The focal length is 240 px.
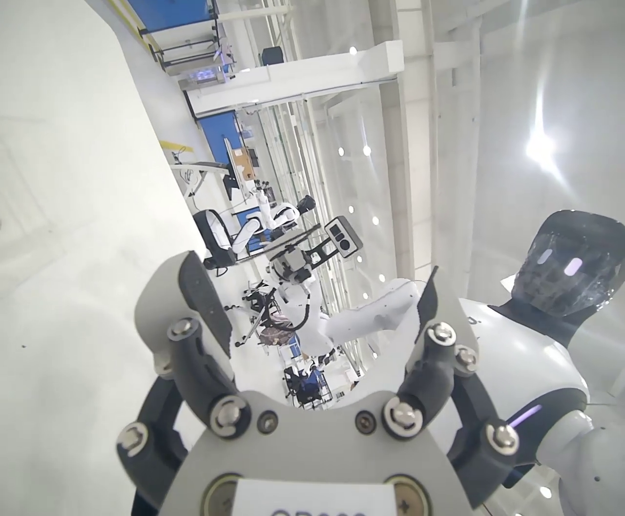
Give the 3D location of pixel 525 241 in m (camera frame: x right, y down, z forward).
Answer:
(2.558, -0.207, 2.736)

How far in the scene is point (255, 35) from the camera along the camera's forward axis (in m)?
4.18

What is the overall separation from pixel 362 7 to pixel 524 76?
2829 mm

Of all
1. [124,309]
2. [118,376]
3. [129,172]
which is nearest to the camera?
[118,376]

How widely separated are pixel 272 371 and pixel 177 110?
449.6 cm

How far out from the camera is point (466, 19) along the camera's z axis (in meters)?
2.51

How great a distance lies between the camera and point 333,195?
225.64 inches

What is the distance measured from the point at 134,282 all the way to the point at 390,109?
4549 millimetres

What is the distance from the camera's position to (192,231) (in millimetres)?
645

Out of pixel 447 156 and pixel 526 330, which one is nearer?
pixel 526 330

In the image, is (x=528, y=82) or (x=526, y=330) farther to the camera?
(x=528, y=82)

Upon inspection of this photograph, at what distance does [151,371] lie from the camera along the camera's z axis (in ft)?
0.94

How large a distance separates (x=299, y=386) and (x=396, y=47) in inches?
225.03

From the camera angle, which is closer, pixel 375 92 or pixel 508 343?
pixel 508 343

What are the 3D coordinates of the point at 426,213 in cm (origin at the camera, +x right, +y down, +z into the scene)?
(189.1, -77.3, 400.0)

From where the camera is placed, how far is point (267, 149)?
17.521 feet

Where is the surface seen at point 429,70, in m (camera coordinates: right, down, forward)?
(1.620, -2.703, 3.194)

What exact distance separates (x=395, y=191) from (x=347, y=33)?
113.14 inches

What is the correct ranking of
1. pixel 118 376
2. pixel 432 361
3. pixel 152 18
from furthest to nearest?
pixel 152 18 → pixel 118 376 → pixel 432 361

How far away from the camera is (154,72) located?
2994 millimetres

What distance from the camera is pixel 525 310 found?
438mm

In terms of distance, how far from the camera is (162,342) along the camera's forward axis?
74mm

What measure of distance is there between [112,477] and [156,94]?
12.929 ft
